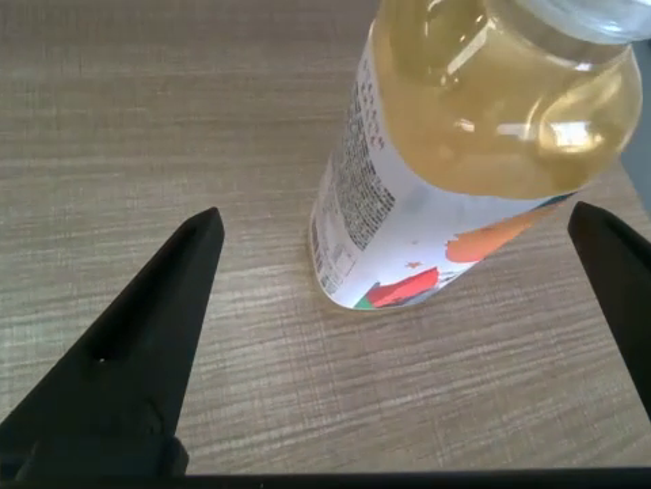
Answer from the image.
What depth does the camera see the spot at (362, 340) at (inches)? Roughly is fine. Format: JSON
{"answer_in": 8}
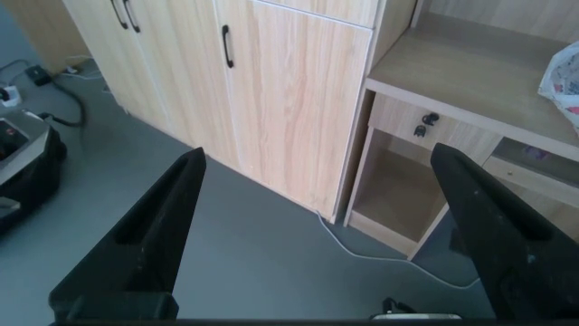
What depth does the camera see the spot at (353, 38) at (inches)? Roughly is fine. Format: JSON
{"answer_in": 26}
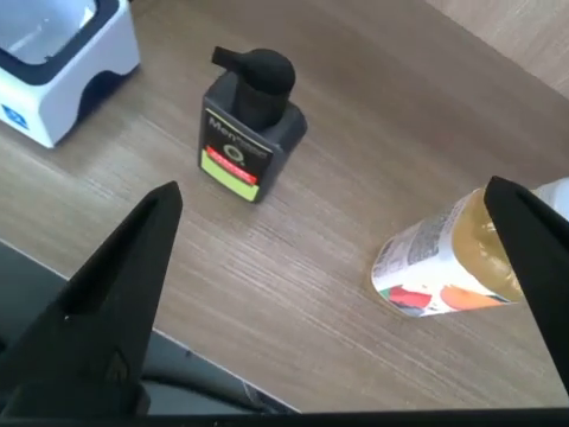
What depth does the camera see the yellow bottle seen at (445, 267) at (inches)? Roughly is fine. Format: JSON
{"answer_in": 8}
